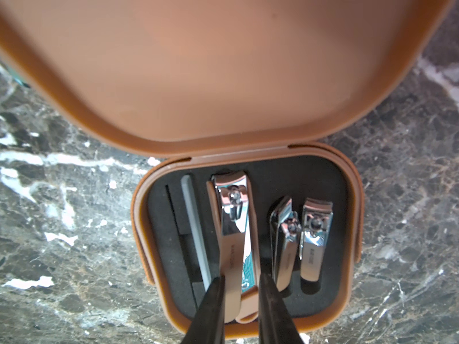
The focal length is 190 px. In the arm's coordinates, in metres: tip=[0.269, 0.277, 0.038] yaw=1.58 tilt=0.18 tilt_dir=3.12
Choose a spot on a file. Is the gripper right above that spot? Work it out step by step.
File: at (195, 232)
Spot straight below the gripper: (242, 281)
Gap right in the image ≈ -0.023 m
Gap up in the image ≈ 0.023 m
Image right, in the arm's axes = (cos(yaw), sin(yaw)) = (cos(1.58), sin(1.58)) = (-0.009, 1.000)
Image up, in the arm's axes = (-sin(yaw), cos(yaw)) = (-1.000, -0.009)
Move = gap right · image right + gap up · image up = -0.023 · (-0.009, 1.000) + 0.023 · (-1.000, -0.009) = (-0.023, -0.023) m
Target = tip + move = (0.269, 0.277) + (-0.023, -0.023) = (0.246, 0.254) m
Distance to move = √((-0.023)² + (-0.023)²) = 0.033 m
Lined up (within 0.02 m)? 0.033 ≥ 0.02, so no
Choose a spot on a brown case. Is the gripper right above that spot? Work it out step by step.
Brown case: at (354, 232)
Spot straight below the gripper: (242, 281)
Gap right in the image ≈ 0.056 m
Gap up in the image ≈ 0.023 m
Image right, in the arm's axes = (cos(yaw), sin(yaw)) = (cos(1.58), sin(1.58)) = (-0.009, 1.000)
Image up, in the arm's axes = (-sin(yaw), cos(yaw)) = (-1.000, -0.009)
Move = gap right · image right + gap up · image up = 0.056 · (-0.009, 1.000) + 0.023 · (-1.000, -0.009) = (-0.024, 0.056) m
Target = tip + move = (0.269, 0.277) + (-0.024, 0.056) = (0.245, 0.333) m
Distance to move = √((-0.024)² + 0.056²) = 0.061 m
Lined up (within 0.02 m)? 0.061 ≥ 0.02, so no
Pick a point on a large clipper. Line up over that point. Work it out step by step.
Large clipper: at (235, 232)
Spot straight below the gripper: (242, 281)
Gap right in the image ≈ -0.003 m
Gap up in the image ≈ 0.026 m
Image right, in the arm's axes = (cos(yaw), sin(yaw)) = (cos(1.58), sin(1.58)) = (-0.009, 1.000)
Image up, in the arm's axes = (-sin(yaw), cos(yaw)) = (-1.000, -0.009)
Move = gap right · image right + gap up · image up = -0.003 · (-0.009, 1.000) + 0.026 · (-1.000, -0.009) = (-0.026, -0.003) m
Target = tip + move = (0.269, 0.277) + (-0.026, -0.003) = (0.243, 0.274) m
Distance to move = √((-0.026)² + (-0.003)²) = 0.026 m
Lined up before the move (within 0.02 m)? 0.026 ≥ 0.02, so no
